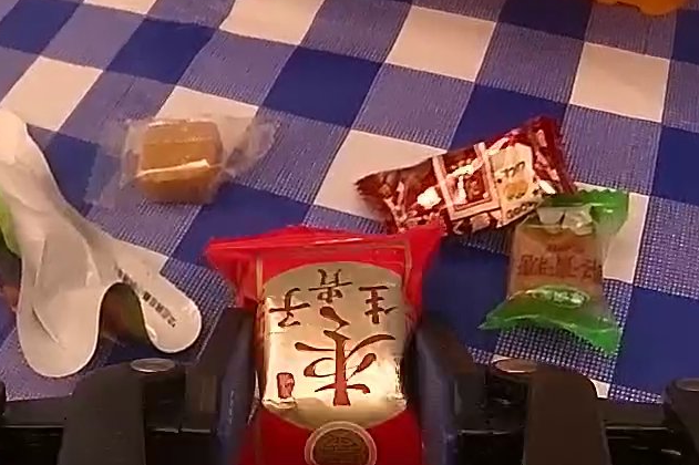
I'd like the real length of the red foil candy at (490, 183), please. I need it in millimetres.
Along its longest axis, the red foil candy at (490, 183) measures 46 mm.

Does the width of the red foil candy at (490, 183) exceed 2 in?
no

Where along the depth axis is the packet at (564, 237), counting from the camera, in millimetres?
The packet at (564, 237) is at a depth of 186 mm.

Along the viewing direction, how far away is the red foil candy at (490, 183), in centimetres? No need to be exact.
From the viewpoint of this photo, the red foil candy at (490, 183) is 19 cm away.

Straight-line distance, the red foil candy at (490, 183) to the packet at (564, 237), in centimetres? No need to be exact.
In the real scene, the red foil candy at (490, 183) and the packet at (564, 237) are separated by 2 cm, point to point.

